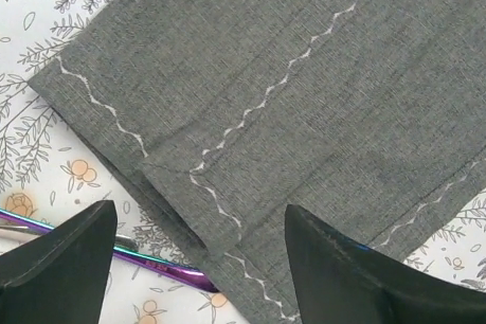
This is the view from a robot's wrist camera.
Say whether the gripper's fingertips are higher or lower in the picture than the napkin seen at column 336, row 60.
lower
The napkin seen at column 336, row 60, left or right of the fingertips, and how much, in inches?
3.4 right
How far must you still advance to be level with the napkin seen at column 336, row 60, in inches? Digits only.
5.4
